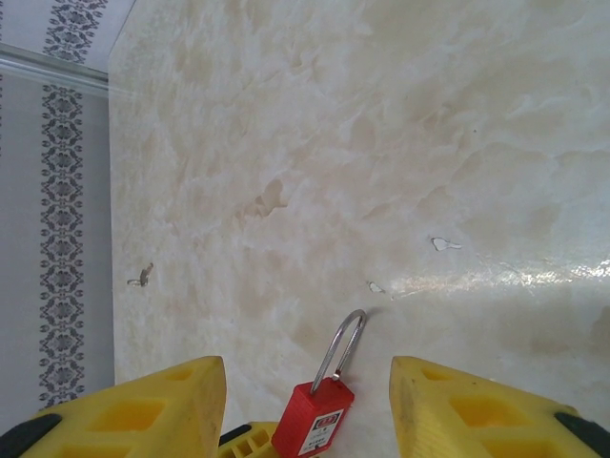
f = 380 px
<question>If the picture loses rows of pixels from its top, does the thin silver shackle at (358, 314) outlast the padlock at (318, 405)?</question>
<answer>no</answer>
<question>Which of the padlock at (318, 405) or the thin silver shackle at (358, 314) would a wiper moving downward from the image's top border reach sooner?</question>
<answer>the thin silver shackle</answer>
